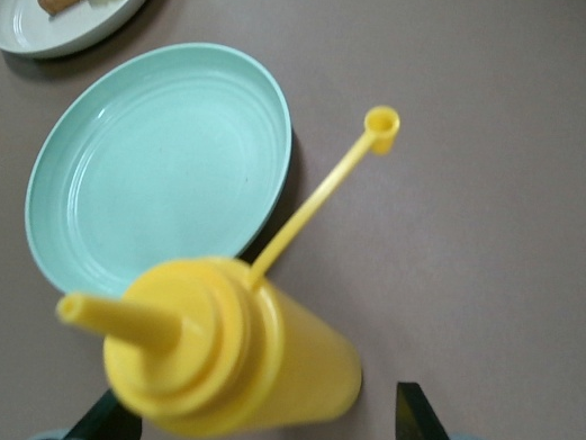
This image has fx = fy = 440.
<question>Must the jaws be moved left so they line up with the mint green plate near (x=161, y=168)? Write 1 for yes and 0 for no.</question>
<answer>1</answer>
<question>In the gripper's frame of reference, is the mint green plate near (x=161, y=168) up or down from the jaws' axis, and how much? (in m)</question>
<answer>The TCP, moving up or down in the gripper frame to center on the mint green plate near (x=161, y=168), needs to go 0.088 meters up.</answer>
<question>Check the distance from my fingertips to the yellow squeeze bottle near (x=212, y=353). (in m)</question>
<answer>Straight-line range from the fingertips to the yellow squeeze bottle near (x=212, y=353): 0.075 meters.</answer>
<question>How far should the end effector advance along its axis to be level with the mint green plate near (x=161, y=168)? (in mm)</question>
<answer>The gripper's remaining advance to be level with the mint green plate near (x=161, y=168) is 162 millimeters.</answer>
